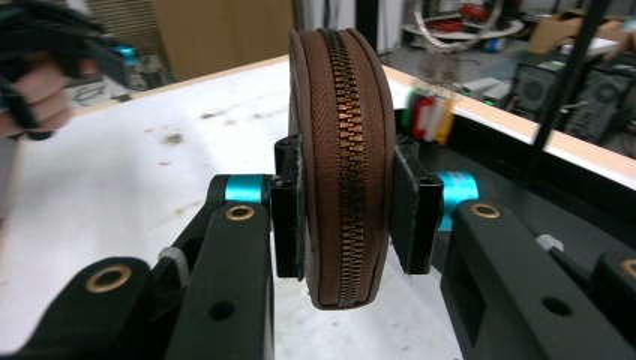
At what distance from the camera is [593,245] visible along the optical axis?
0.793 feet

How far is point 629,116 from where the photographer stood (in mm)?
1367

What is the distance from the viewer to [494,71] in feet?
6.92

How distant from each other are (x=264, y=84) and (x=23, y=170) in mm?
336

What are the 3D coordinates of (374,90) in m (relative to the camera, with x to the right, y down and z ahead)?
(0.017, -0.027, 0.099)

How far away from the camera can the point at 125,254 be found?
265mm

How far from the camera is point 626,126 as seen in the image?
4.686ft

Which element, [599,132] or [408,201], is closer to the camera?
[408,201]

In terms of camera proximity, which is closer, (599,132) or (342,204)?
(342,204)

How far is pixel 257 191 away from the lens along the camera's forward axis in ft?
0.30

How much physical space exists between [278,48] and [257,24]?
173 mm

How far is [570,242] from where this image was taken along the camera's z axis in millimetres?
246

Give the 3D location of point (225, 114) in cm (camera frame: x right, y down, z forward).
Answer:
(-12.9, -9.1, 45.7)

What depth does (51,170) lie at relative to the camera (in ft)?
1.22

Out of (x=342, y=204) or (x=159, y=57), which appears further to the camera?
(x=159, y=57)

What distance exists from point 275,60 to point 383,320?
0.57 metres

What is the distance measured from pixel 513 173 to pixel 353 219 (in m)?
0.28

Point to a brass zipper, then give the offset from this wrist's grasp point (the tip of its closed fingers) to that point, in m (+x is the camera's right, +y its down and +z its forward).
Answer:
[345, 135], offset (-0.001, -0.019, -0.018)
